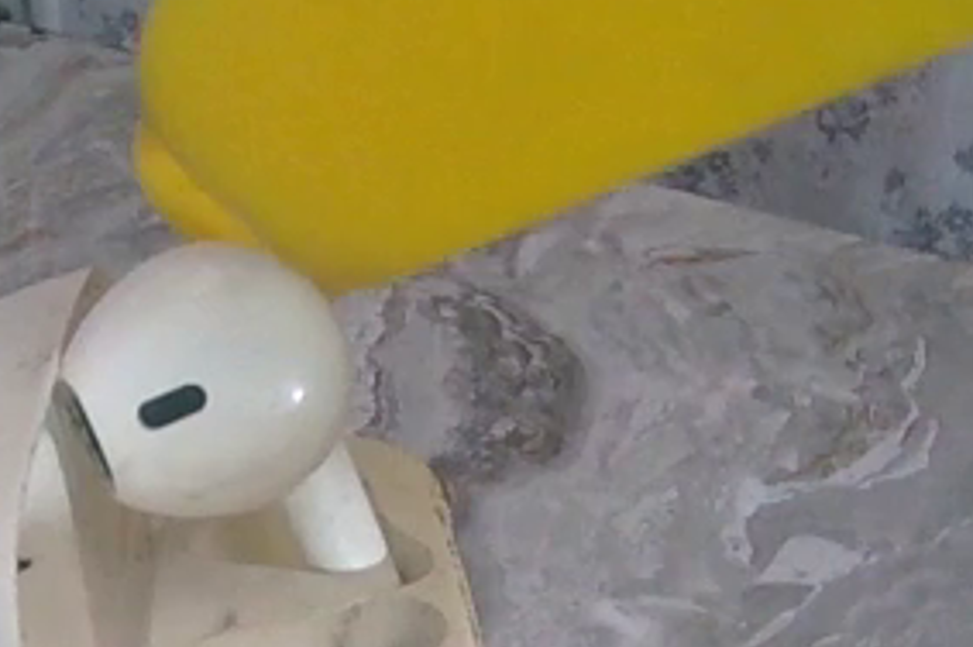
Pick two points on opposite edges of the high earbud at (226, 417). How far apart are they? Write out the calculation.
Real span ≈ 1.5 cm
Endpoints: (90, 443), (347, 395)
Span in the image = √((347 − 90)² + (443 − 395)²) = 261 px
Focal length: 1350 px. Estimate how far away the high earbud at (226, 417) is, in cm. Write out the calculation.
Depth = focal length × real span ÷ span in the image = 1350 × 1.5 ÷ 261 = 7.8 cm
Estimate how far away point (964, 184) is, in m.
0.633
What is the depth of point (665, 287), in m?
0.542
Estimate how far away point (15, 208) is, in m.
0.566
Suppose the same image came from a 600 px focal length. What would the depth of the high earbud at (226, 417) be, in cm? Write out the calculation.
Depth = focal length × real span ÷ span in the image = 600 × 1.5 ÷ 261 = 3.4 cm
